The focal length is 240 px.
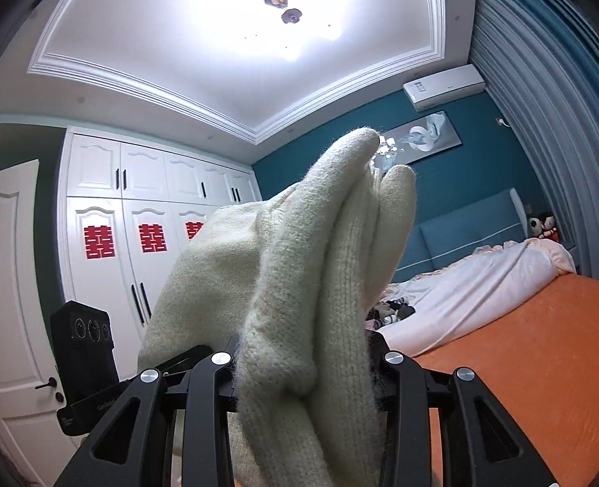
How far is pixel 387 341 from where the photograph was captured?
3.574ft

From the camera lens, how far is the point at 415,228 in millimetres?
1911

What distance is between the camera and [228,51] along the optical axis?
1.38m

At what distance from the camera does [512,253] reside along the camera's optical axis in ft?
3.58

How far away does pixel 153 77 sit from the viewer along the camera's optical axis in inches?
50.24

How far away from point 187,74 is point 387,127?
1.87 meters

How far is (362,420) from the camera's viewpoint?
6.0cm

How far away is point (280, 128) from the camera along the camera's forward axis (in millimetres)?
2317

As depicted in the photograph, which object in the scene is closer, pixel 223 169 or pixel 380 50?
pixel 380 50

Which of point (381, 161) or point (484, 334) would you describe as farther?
point (381, 161)

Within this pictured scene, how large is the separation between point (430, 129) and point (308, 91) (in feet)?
4.10

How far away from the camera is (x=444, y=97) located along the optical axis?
171.4 centimetres

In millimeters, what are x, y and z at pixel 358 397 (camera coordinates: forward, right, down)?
(64, 18, 48)

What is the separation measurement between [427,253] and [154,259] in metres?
2.03

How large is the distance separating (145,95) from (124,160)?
48.2cm

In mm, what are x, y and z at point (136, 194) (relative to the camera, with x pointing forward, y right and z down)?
(1367, -1110, -345)

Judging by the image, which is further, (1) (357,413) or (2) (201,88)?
(2) (201,88)
